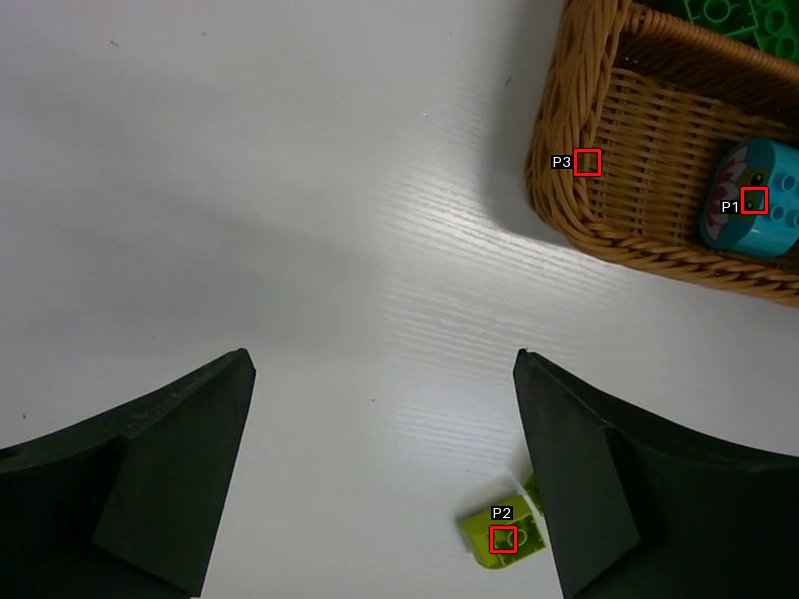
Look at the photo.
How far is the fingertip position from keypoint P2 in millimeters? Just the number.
233
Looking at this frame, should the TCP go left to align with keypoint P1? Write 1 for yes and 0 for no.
0
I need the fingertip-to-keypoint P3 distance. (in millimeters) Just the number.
141
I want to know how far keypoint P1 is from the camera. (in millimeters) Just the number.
261
